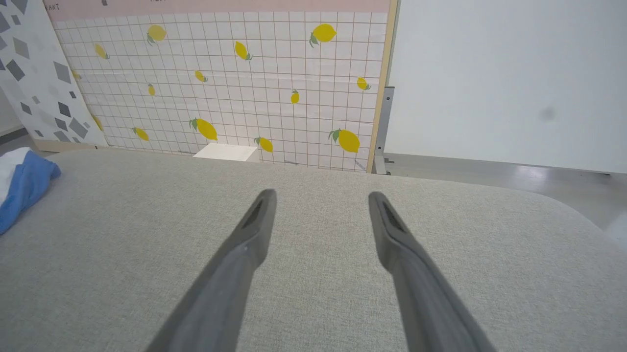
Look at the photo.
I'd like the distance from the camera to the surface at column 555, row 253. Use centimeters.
About 27.7 centimeters

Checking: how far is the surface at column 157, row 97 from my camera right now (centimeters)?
About 94.9 centimeters

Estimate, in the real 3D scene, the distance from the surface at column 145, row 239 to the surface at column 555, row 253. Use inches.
About 19.2 inches

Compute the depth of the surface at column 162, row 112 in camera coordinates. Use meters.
About 0.984 meters

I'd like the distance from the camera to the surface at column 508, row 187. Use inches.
About 39.2 inches

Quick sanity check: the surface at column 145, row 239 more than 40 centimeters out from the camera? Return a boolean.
False

